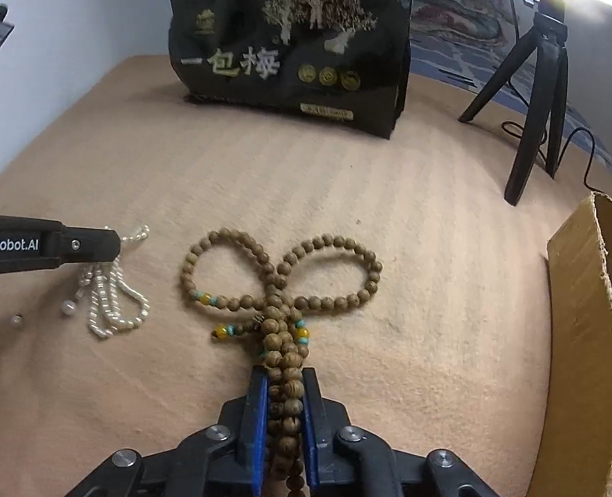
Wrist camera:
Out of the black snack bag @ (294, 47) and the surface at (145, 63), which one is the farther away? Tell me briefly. It would be the surface at (145, 63).
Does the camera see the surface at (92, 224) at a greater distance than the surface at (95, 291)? yes
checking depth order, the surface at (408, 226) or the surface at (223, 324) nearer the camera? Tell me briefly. The surface at (223, 324), it seems.
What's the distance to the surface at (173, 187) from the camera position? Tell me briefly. Approximately 202 millimeters.
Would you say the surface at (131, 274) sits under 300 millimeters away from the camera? yes
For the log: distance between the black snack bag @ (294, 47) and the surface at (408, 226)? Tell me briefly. My estimate is 178 millimeters.
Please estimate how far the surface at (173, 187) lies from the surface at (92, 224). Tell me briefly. They're about 67 millimeters apart.
